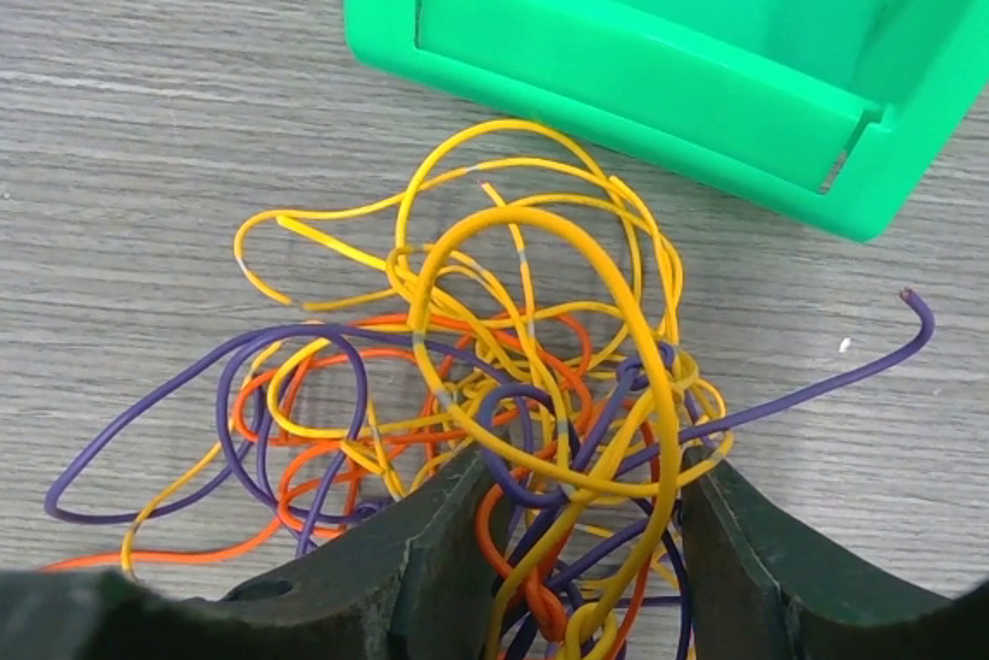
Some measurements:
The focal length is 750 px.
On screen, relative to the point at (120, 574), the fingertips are higher.
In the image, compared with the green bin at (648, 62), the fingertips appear lower.
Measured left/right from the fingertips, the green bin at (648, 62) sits 11 mm right.
